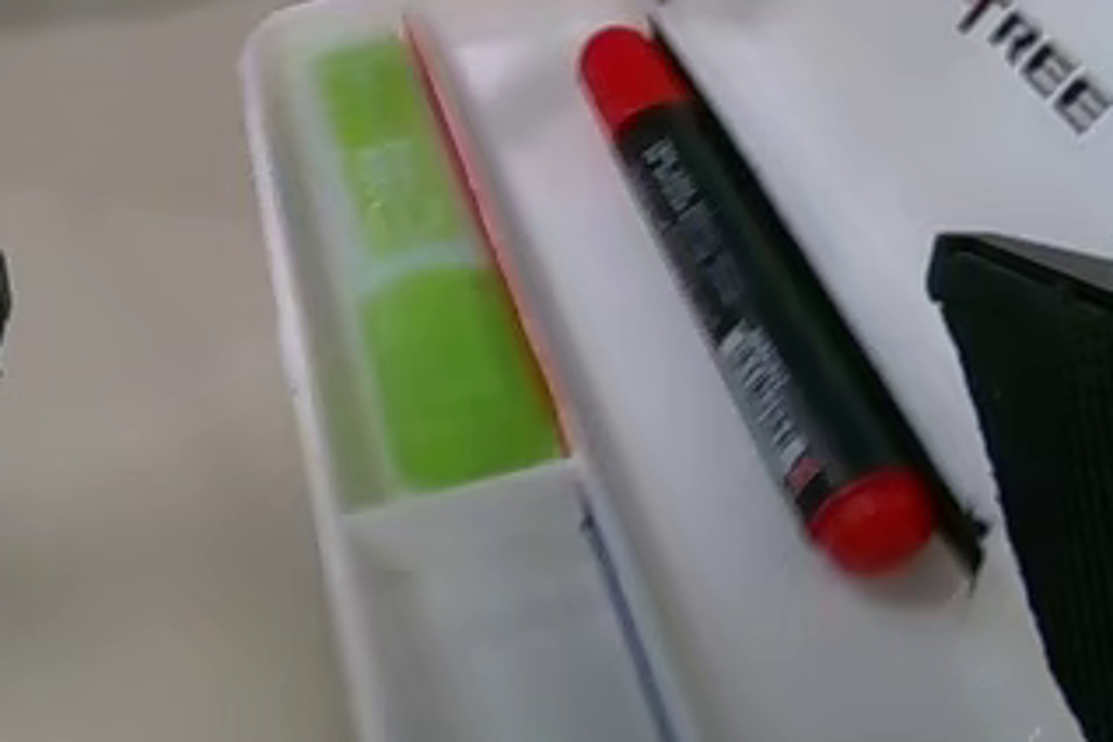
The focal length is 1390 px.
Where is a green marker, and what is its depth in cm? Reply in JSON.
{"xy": [460, 390], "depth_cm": 21.5}
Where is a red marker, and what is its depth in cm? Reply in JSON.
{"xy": [869, 519], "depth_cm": 18.8}
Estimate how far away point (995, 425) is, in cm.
9.4
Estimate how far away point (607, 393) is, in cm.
24.0
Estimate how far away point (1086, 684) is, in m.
0.08
